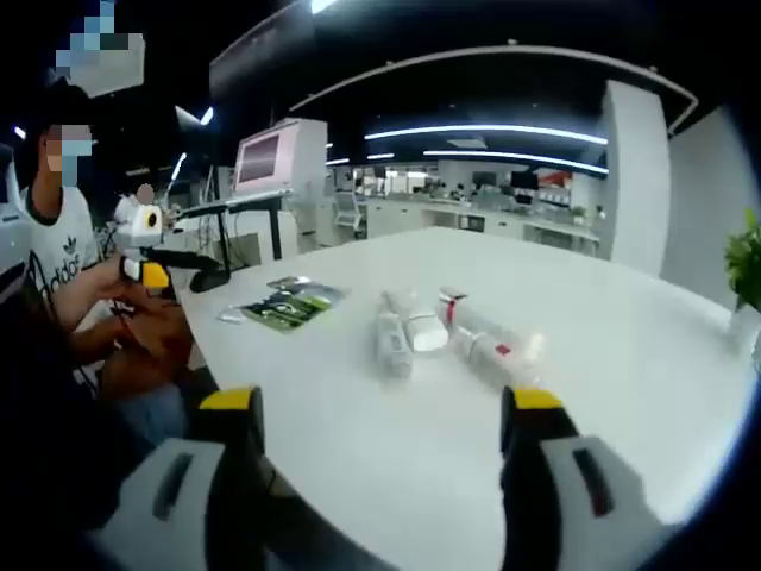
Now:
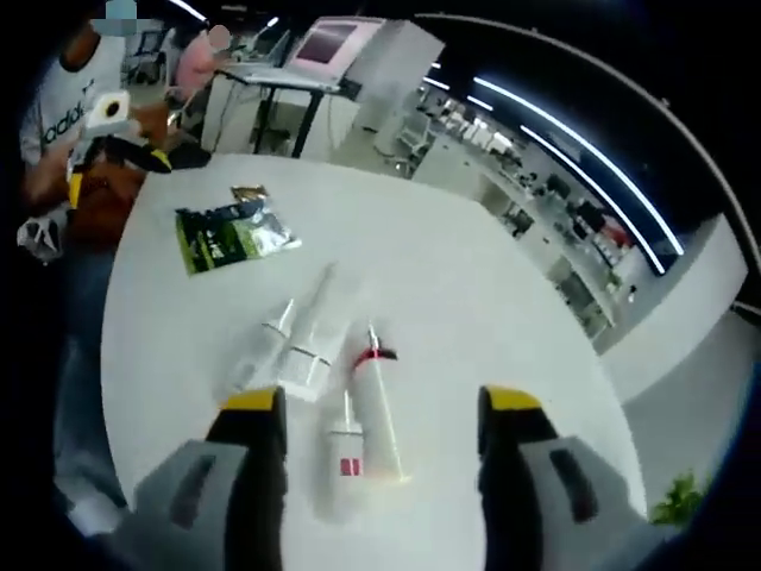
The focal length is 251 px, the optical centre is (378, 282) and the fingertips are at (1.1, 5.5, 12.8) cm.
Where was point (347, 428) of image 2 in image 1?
[479, 336]
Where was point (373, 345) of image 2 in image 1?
[451, 297]
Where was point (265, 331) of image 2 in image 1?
[383, 320]
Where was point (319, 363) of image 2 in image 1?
[432, 317]
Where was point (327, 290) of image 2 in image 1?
[395, 299]
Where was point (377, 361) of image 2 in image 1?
[459, 301]
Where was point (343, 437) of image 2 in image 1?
[481, 340]
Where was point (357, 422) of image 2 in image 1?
[481, 331]
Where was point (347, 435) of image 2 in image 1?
[483, 339]
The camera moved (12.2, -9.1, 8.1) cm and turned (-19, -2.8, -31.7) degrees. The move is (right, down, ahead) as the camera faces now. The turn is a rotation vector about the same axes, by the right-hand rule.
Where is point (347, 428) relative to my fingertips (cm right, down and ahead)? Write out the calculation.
In image 1: (479, 336)
Lens distortion: too large to triangulate
Estimated depth ≈ 17.8 cm
Right of the camera ≈ -2.5 cm
Down from the camera ≈ 11.9 cm
From the fingertips = (right, down, depth) − fingertips = (-2.5, 11.9, 17.8) − (1.1, 5.5, 12.8) = (-3.6, 6.4, 5.0) cm
Between the fingers? no
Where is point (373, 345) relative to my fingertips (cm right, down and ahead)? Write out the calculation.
In image 1: (451, 297)
Lens distortion: small
With the camera's turn undone = (451, 297) rotated by (19, 2.8, 31.7) degrees = (468, 257)
Parallax in x = 468 − 373 = 95 px
Pixels from centre = 468 − 378 = 90 px
Depth = (focal length × move right − pixels from centre × move ahead) / parallax = (251 × 12.2 − 90 × 8.1) / 95 = (3062.2 − 729) / 95 = 2333.2 / 95 = 24.6 cm
Right of the camera ≈ -0.5 cm
Down from the camera ≈ 6.3 cm
From the fingertips = (right, down, depth) − fingertips = (-0.5, 6.3, 24.6) − (1.1, 5.5, 12.8) = (-1.6, 0.8, 11.8) cm
Between the fingers? no
